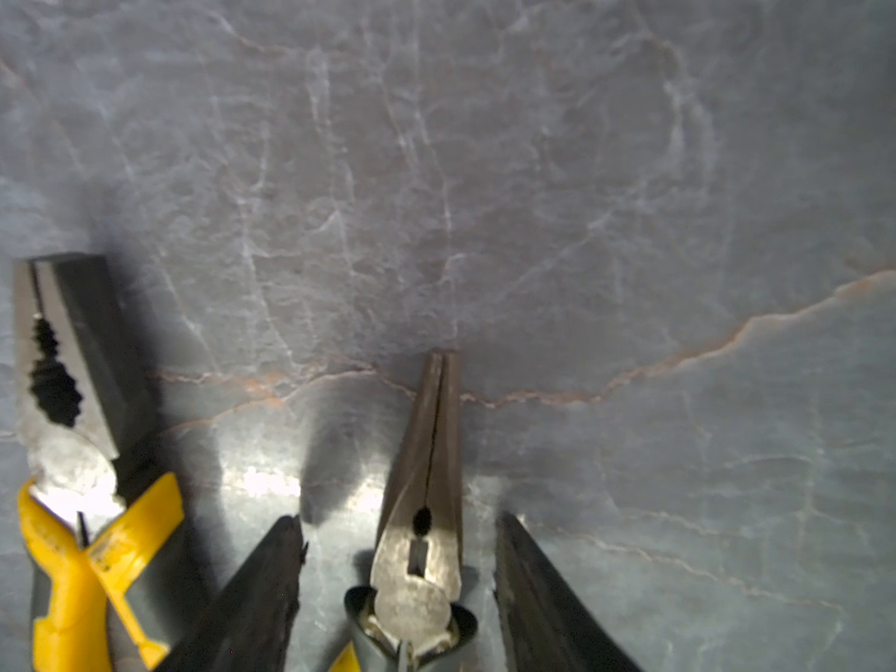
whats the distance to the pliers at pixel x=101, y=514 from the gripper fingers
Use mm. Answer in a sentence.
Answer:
From the fingertips, the distance to the pliers at pixel x=101, y=514 comes to 71 mm.
